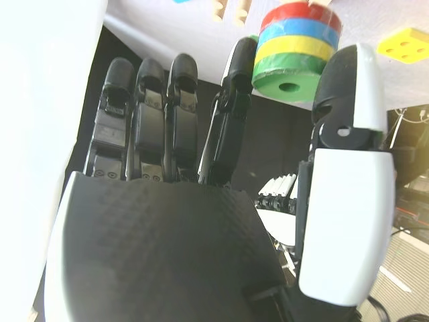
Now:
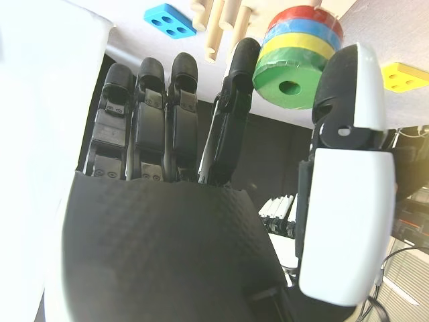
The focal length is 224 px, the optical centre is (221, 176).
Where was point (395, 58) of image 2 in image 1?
[408, 22]
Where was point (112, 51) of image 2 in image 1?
[111, 23]
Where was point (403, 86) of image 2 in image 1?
[413, 56]
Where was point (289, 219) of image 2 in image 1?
[292, 196]
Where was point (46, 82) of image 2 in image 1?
[44, 49]
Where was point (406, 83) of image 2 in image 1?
[417, 52]
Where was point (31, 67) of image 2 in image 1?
[28, 32]
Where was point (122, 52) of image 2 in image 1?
[121, 23]
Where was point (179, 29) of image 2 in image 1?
out of view
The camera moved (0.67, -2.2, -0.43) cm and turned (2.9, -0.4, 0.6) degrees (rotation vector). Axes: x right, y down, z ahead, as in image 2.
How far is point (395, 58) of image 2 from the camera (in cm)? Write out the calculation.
In image 1: (408, 22)
Lens distortion: too large to triangulate
Depth by eye ≈ 21.7 cm
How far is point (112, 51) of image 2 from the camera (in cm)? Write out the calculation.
In image 1: (111, 23)
Lens distortion: too large to triangulate
Depth by eye ≈ 43.7 cm
